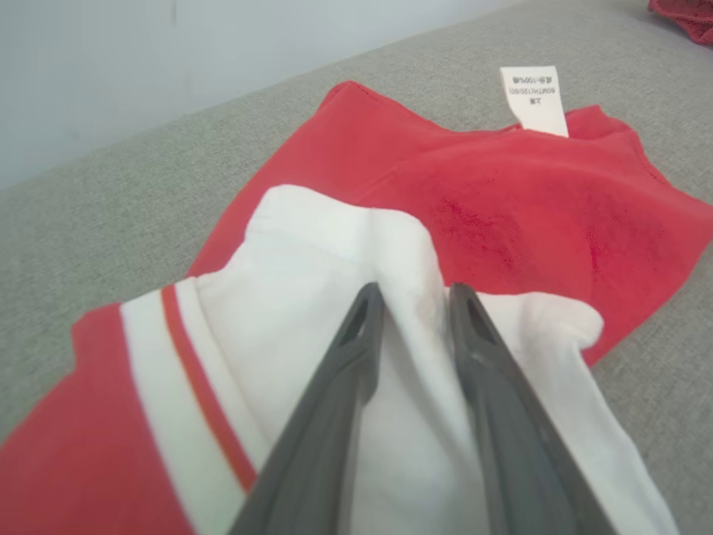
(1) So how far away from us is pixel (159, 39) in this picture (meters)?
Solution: 0.342 meters
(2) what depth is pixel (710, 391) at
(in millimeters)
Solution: 107 millimeters
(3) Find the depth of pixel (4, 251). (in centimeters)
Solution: 14.8 centimeters
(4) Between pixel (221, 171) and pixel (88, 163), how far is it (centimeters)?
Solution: 6.4 centimeters
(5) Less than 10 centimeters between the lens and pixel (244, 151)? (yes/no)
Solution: No
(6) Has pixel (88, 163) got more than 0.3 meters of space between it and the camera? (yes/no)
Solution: No
